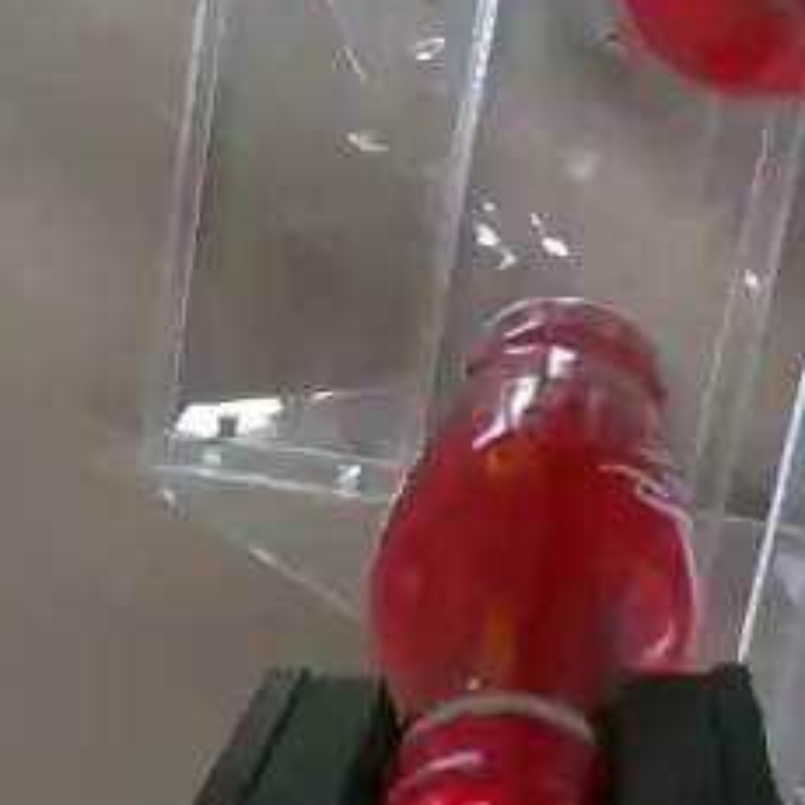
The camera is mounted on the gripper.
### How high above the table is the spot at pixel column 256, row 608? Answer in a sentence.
It's 0.000 m up.

